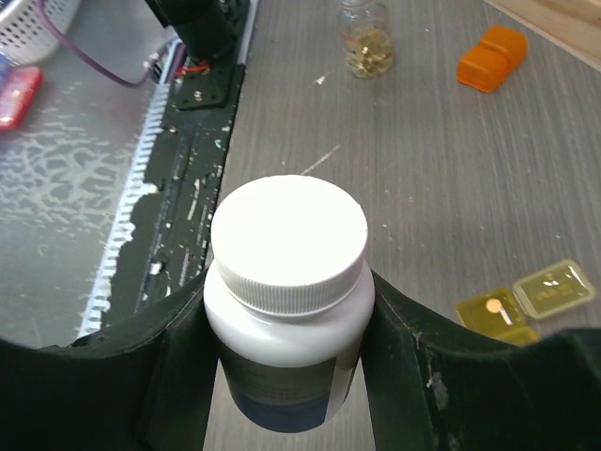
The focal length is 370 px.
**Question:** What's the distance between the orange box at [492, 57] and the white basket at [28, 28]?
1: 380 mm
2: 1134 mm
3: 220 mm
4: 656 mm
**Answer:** 4

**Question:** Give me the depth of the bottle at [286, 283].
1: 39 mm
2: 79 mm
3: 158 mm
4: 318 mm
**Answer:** 2

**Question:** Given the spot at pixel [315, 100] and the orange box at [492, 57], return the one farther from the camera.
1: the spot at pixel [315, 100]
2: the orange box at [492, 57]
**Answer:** 1

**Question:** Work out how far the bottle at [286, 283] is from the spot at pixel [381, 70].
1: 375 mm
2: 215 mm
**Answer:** 1

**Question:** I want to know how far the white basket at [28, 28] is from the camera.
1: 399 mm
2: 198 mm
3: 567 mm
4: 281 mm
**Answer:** 3

